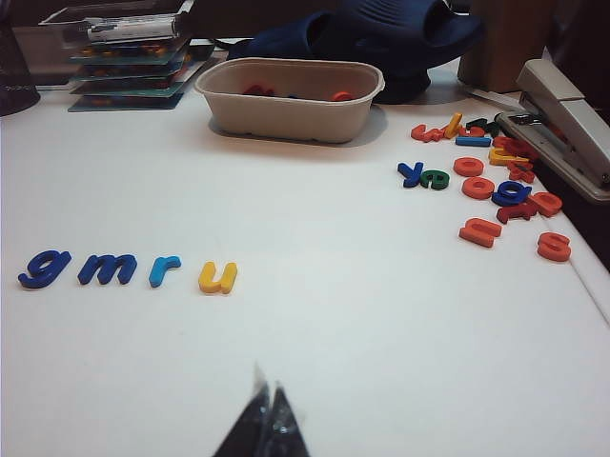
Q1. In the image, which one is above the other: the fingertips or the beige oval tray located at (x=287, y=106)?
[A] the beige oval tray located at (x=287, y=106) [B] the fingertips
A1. A

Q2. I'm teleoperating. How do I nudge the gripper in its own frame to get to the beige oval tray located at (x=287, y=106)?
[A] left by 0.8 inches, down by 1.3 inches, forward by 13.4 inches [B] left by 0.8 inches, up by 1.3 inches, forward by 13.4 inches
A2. A

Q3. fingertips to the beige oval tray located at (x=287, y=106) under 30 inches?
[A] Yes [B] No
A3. A

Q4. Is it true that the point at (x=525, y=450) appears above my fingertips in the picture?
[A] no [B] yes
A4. A

